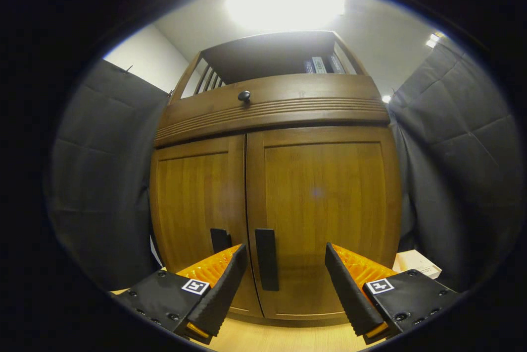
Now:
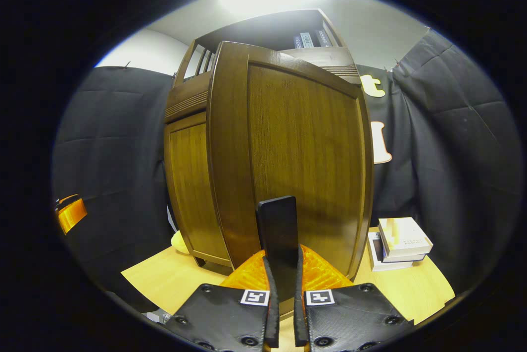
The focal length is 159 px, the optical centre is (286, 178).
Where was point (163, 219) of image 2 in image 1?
[145, 250]
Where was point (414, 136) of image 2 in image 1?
[411, 169]
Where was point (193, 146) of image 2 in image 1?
[185, 181]
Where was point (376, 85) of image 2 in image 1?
hidden
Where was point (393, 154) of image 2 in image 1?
hidden
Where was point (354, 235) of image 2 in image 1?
hidden
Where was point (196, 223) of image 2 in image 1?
hidden
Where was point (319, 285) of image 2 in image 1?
on the gripper
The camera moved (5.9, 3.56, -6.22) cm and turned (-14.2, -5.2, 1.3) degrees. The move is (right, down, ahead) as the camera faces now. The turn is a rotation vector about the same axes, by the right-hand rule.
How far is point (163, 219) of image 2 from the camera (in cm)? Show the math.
Match in image 1: (145, 250)
Lens distortion: too large to triangulate
Estimated depth ≈ 85.9 cm
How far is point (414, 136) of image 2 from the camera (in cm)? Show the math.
Match in image 1: (411, 169)
Lens distortion: too large to triangulate
Estimated depth ≈ 77.2 cm
